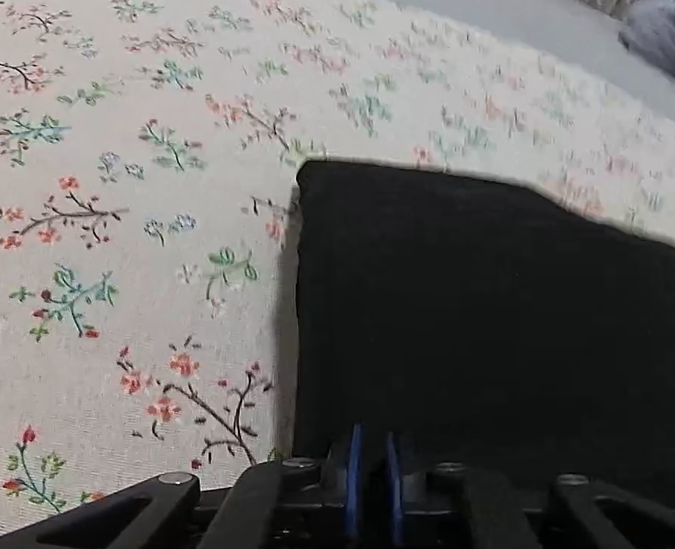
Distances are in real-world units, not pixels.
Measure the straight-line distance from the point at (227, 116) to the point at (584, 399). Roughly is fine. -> 0.22 meters
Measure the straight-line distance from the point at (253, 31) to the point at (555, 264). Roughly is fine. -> 0.27 meters
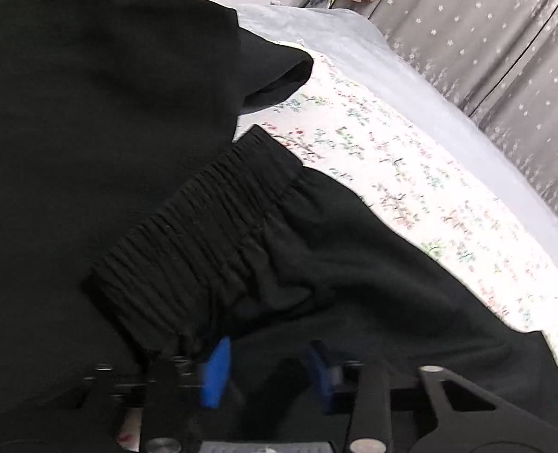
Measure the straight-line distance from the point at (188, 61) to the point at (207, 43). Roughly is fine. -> 0.02 meters
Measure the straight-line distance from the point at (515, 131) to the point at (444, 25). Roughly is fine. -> 0.72 meters
